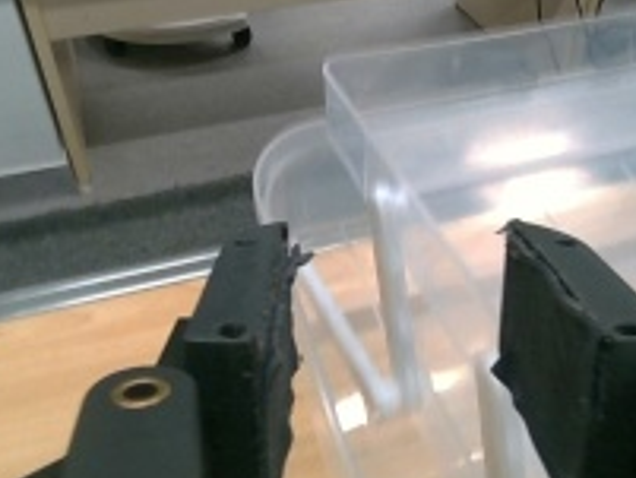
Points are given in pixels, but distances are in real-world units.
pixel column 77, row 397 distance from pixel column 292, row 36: 170 centimetres
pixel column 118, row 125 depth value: 161 centimetres
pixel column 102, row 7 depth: 124 centimetres
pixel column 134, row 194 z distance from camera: 143 centimetres
